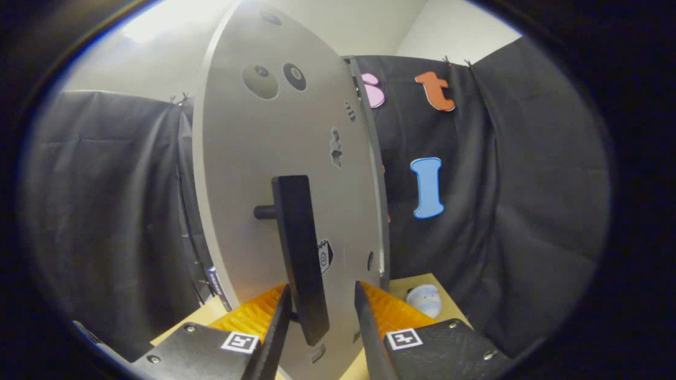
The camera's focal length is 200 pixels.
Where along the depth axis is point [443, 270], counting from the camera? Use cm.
~90.1 cm

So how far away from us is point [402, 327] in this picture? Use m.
~0.076 m

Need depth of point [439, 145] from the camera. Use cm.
~85.7 cm

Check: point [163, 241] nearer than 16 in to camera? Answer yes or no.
no

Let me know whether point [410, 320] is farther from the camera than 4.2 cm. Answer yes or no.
yes

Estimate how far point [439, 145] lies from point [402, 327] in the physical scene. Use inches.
~37.9 in

